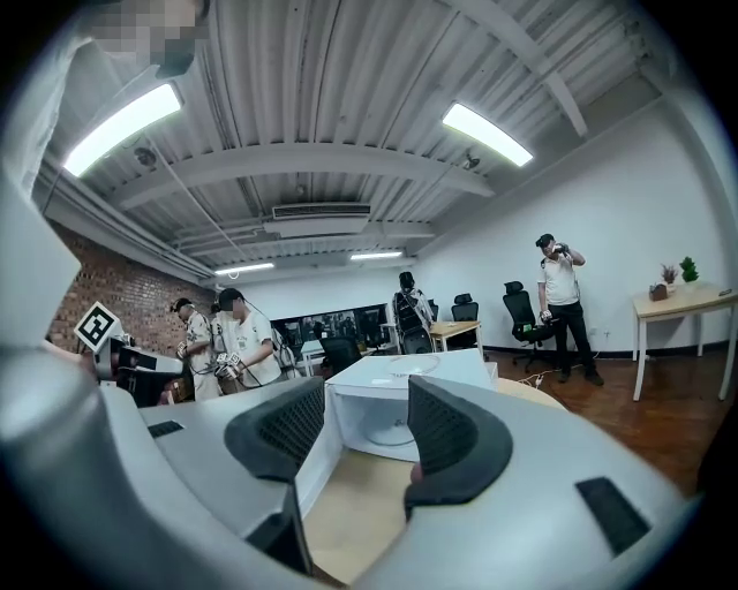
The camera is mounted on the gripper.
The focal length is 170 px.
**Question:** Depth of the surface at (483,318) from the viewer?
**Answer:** 2.89 m

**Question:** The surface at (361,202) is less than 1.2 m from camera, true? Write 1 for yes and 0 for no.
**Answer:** 0

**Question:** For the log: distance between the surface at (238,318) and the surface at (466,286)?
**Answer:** 3.63 m

